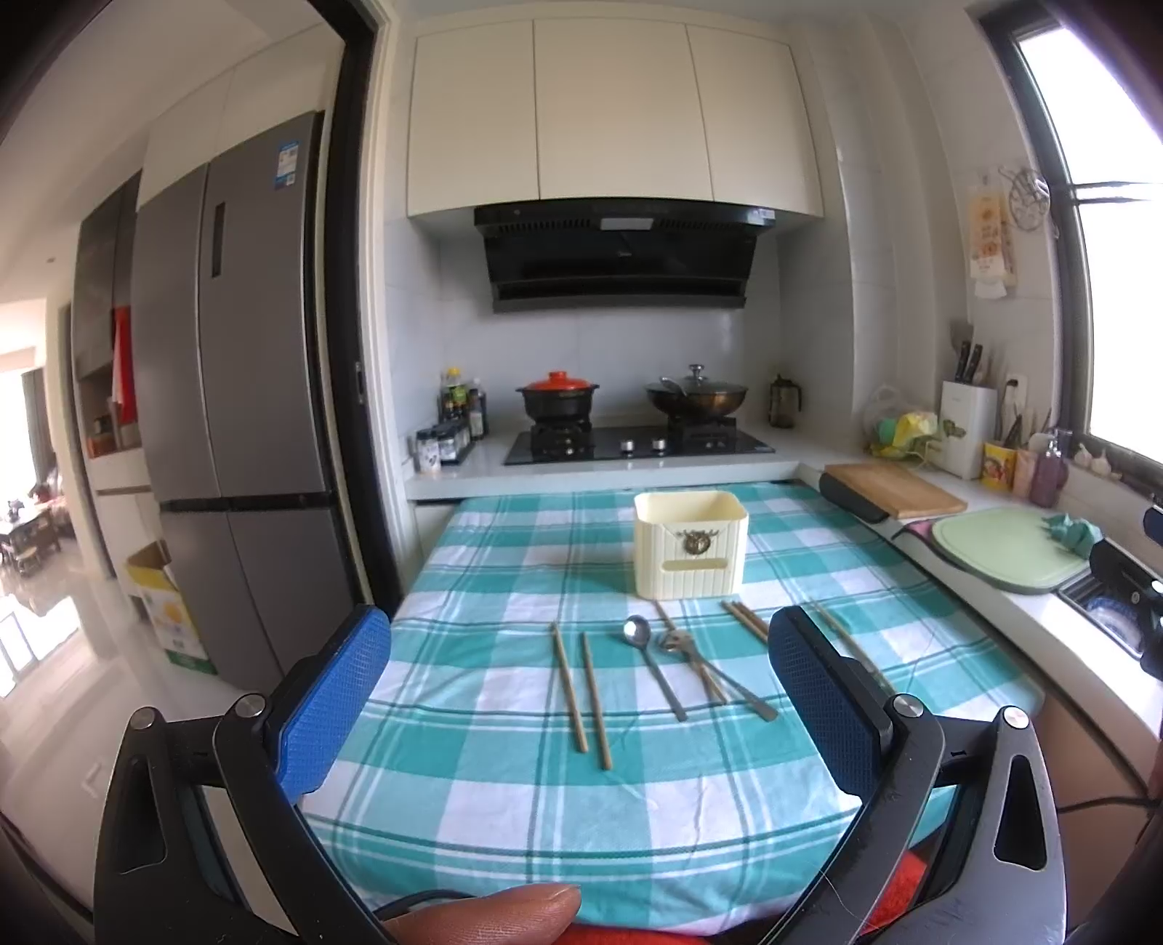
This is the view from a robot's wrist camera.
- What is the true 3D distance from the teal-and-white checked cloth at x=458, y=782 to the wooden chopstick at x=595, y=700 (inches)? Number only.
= 7
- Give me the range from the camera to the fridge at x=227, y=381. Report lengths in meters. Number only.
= 0.92
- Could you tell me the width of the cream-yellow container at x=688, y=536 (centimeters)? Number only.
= 16
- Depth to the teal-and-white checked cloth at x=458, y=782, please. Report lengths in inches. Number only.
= 13
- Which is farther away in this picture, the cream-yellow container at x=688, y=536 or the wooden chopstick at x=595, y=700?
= cream-yellow container
